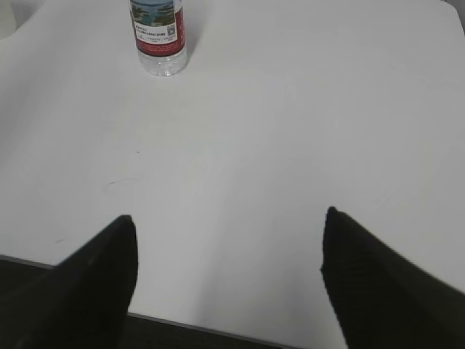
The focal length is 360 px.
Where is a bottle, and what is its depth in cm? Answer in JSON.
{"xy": [157, 18], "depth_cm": 40.9}
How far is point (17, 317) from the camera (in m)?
0.07
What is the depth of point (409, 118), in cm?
46.6
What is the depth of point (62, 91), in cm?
44.9
